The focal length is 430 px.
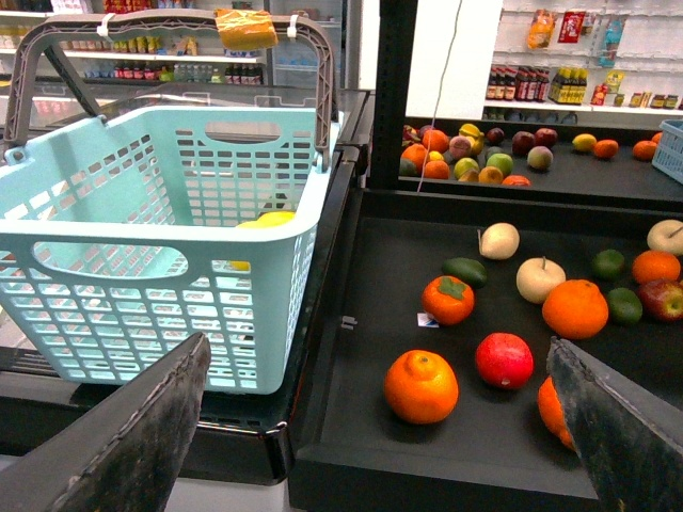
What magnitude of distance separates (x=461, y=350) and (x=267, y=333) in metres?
0.435

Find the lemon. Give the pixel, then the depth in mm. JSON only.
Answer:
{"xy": [584, 142], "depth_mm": 1633}

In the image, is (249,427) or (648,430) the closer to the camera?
(648,430)

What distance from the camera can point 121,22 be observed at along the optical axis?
0.360 meters

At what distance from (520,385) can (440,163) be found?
827 mm

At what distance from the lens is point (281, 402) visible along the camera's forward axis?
1.281 ft

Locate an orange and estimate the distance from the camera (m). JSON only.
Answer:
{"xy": [422, 387], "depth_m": 0.516}

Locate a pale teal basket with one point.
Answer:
[161, 245]

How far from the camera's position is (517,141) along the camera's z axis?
5.214 feet

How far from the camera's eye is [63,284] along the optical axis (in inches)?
11.98

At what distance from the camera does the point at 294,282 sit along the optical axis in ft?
1.075

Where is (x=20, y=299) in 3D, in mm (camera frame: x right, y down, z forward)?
(-240, 29, 315)

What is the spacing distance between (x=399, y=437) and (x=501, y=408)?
15.1 cm

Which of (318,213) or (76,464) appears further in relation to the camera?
(318,213)

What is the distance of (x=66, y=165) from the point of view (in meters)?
0.414

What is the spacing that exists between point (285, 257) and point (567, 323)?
1.891ft

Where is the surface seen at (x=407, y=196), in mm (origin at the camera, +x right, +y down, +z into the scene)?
(160, -155, 1032)

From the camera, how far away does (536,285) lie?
75.9cm

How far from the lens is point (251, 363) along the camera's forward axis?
35.1cm

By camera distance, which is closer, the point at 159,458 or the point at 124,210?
the point at 159,458
